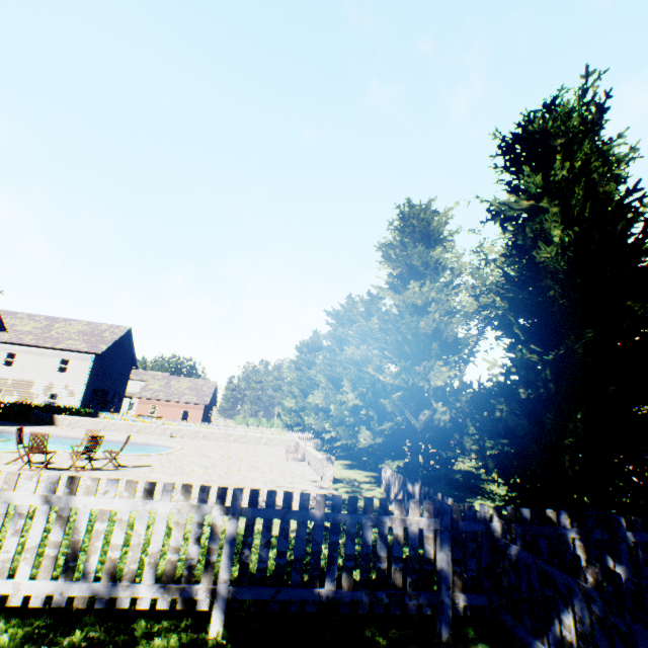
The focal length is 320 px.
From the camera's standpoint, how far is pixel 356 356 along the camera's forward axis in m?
19.2

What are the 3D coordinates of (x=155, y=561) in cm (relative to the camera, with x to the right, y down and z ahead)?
(-187, 264, 360)

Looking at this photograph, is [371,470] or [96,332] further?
[96,332]

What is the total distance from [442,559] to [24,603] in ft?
15.9

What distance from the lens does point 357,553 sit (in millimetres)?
6035

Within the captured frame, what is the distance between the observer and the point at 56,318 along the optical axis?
39094 mm

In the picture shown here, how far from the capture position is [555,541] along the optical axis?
4441mm

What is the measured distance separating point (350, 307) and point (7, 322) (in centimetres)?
3919

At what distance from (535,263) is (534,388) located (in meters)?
3.11

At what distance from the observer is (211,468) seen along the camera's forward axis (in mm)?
13469

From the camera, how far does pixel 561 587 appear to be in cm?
324

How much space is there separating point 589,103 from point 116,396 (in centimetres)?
4832

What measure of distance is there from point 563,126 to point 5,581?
45.2 feet

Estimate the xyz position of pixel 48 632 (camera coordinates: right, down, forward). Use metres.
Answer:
(-2.74, 3.07, 3.22)

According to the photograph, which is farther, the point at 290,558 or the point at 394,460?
the point at 394,460

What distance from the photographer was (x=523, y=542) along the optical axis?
152 inches

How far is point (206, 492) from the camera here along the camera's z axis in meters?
3.87

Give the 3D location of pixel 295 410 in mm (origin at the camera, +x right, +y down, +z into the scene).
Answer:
(-3042, 9126, 34156)

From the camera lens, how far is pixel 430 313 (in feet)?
42.7

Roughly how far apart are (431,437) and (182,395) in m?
50.4

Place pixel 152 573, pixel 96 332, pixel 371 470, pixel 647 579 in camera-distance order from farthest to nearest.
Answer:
1. pixel 96 332
2. pixel 371 470
3. pixel 647 579
4. pixel 152 573

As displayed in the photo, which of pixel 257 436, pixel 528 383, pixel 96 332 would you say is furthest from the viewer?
pixel 96 332

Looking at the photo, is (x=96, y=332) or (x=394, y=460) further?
(x=96, y=332)
